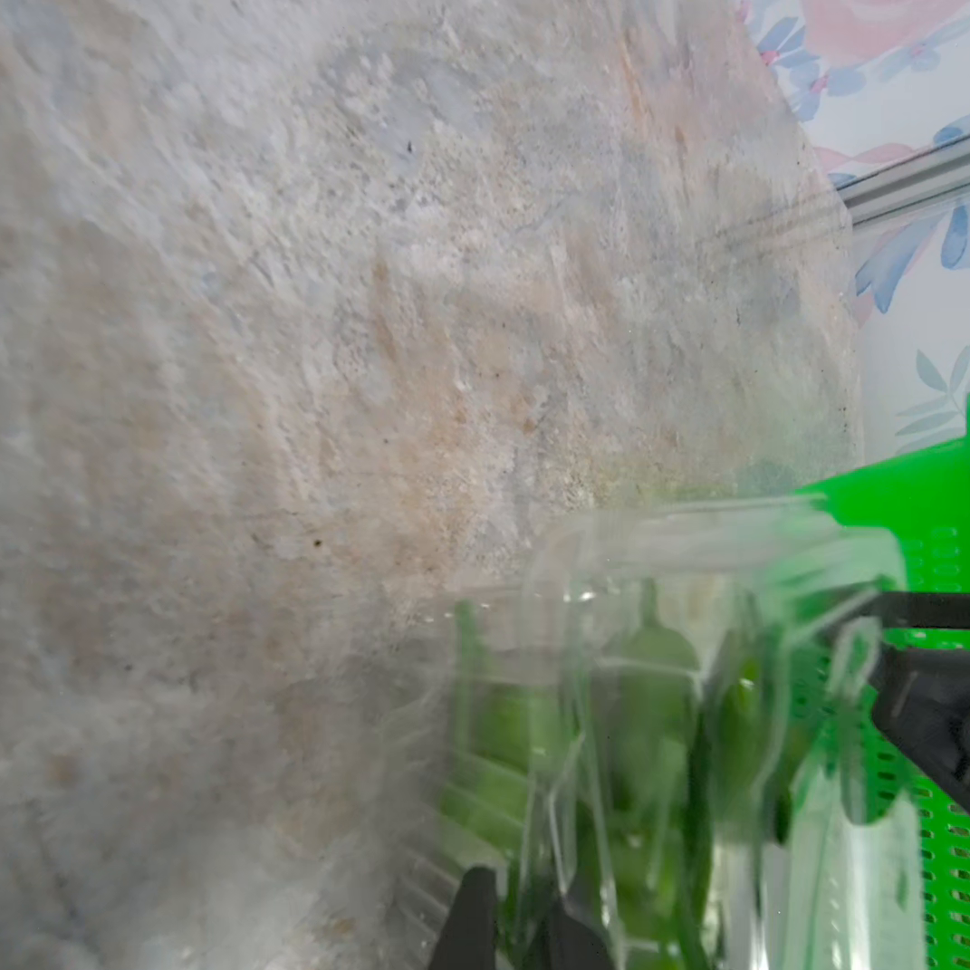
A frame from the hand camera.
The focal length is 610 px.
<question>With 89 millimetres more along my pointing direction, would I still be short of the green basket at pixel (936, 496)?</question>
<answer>yes</answer>
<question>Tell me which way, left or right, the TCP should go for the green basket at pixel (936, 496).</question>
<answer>right</answer>
